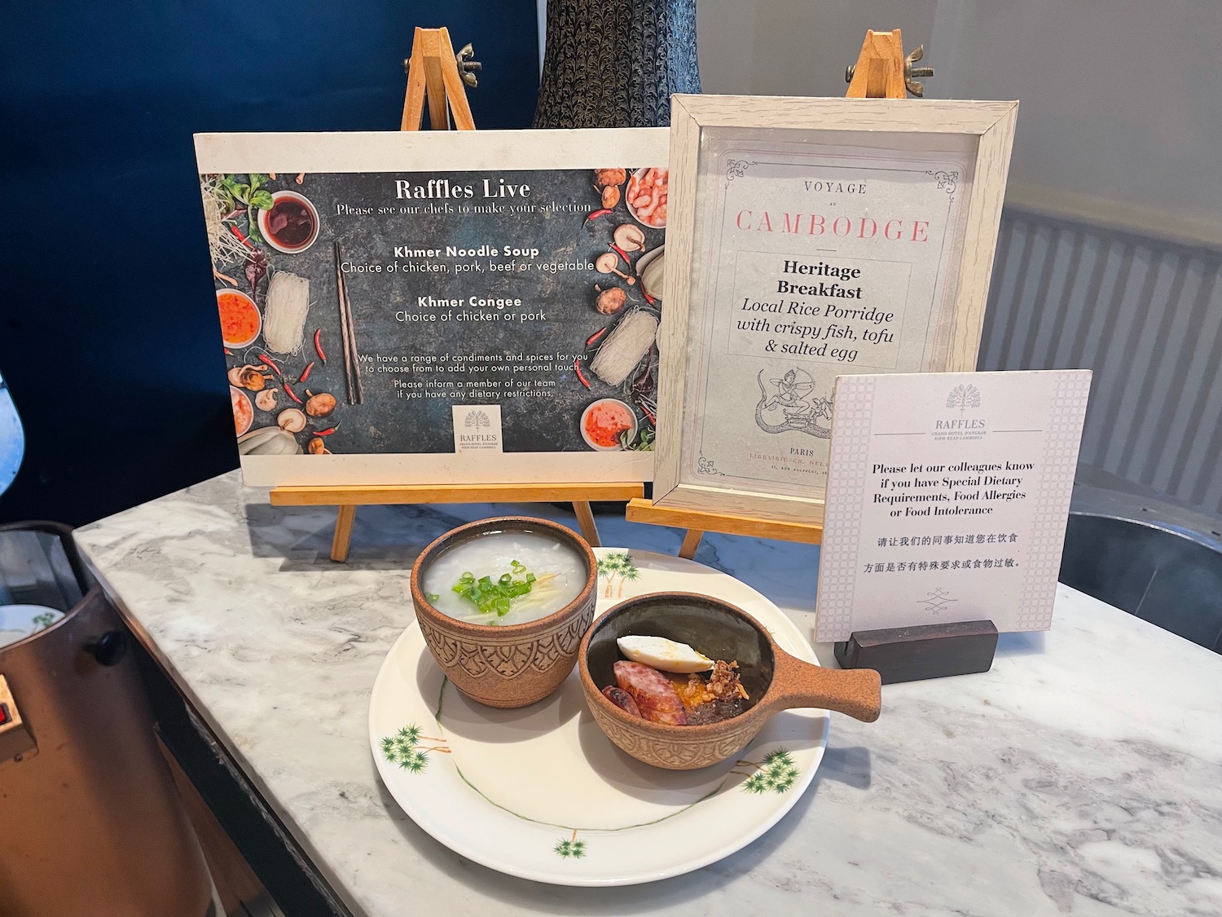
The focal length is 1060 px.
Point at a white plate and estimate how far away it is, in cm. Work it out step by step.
Location: (574, 768)
Endpoints: (380, 768), (820, 757)
Span in pixels = sqrt((820 - 380)^2 + (768 - 757)^2) = 440 px
Actual span ≈ 25.4 cm
Depth = focal length * actual span / span in pixels = 1060 * 25.4 / 440 = 61.2 cm
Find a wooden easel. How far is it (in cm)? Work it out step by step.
Location: (444, 104)
Endpoints: (432, 31), (451, 500)
Span in pixels = sqrt((451 - 432)^2 + (500 - 31)^2) = 469 px
Actual span ≈ 34.5 cm
Depth = focal length * actual span / span in pixels = 1060 * 34.5 / 469 = 78.0 cm
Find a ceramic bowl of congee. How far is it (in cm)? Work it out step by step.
Location: (505, 606)
Endpoints: (483, 702), (527, 516)
Span in pixels = sqrt((527 - 483)^2 + (702 - 516)^2) = 191 px
Actual span ≈ 11.5 cm
Depth = focal length * actual span / span in pixels = 1060 * 11.5 / 191 = 63.8 cm
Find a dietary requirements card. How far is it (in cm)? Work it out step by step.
Location: (947, 499)
Endpoints: (828, 638), (1067, 369)
Span in pixels = sqrt((1067 - 828)^2 + (638 - 369)^2) = 360 px
Actual span ≈ 22.9 cm
Depth = focal length * actual span / span in pixels = 1060 * 22.9 / 360 = 67.4 cm
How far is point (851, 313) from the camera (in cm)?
69.6
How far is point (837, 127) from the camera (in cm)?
65.7
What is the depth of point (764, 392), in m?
0.726
